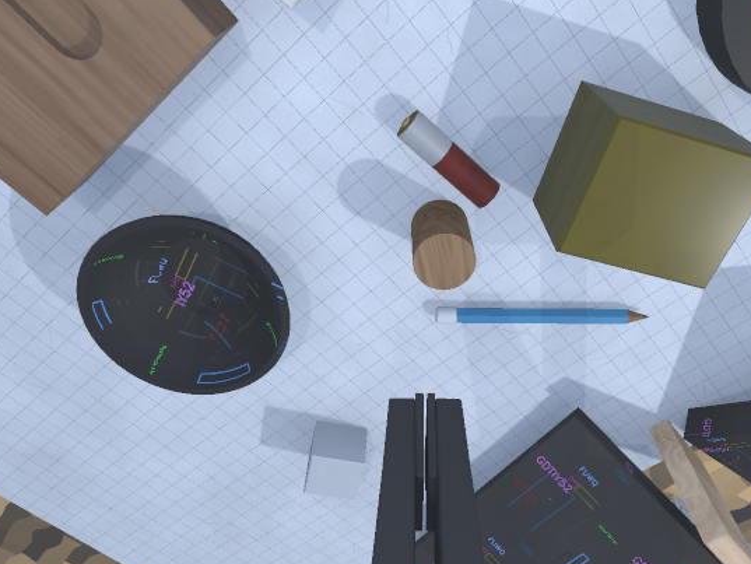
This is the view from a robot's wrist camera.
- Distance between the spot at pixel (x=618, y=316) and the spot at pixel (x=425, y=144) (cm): 13.6
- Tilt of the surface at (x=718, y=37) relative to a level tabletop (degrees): 89
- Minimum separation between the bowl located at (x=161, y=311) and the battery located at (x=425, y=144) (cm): 7.7
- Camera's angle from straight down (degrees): 29
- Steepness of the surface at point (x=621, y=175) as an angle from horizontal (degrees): 0
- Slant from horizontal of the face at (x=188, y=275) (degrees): 0
